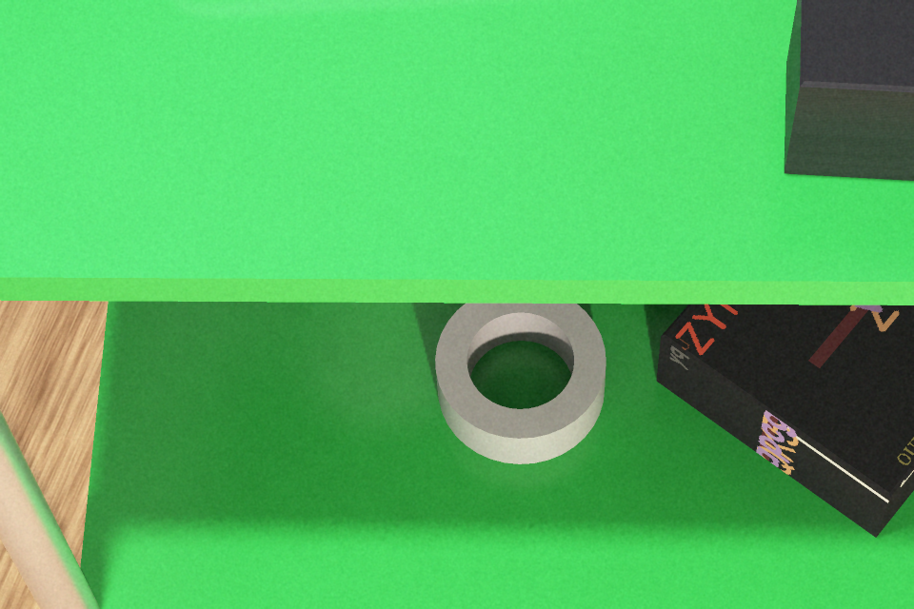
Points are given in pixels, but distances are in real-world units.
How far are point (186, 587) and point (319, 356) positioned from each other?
0.275ft

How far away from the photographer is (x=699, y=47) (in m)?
0.503

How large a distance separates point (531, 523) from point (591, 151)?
213 millimetres

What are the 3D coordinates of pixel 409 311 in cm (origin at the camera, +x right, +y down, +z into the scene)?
(-1.5, 0.2, 71.5)

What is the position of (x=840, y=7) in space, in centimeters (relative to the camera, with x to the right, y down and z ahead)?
(7.7, -6.0, 46.4)

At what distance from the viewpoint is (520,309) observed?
69.2 cm

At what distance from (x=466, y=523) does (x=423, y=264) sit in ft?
0.701

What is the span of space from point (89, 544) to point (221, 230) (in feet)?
0.730

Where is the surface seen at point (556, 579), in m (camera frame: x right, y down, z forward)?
(0.029, 0.080, 0.673)

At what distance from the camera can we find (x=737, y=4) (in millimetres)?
508

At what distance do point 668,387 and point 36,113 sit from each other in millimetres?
259

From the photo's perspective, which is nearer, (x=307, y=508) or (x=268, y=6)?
(x=268, y=6)

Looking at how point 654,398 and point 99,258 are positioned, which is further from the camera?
point 654,398

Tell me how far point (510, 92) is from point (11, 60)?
111mm

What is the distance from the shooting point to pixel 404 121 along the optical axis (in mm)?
497

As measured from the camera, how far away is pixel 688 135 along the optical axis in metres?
0.493

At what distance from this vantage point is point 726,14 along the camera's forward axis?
0.507 m

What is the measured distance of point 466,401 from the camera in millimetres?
679

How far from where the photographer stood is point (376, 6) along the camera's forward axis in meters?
0.511

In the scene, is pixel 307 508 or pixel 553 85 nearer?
pixel 553 85

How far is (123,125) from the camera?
49.9cm
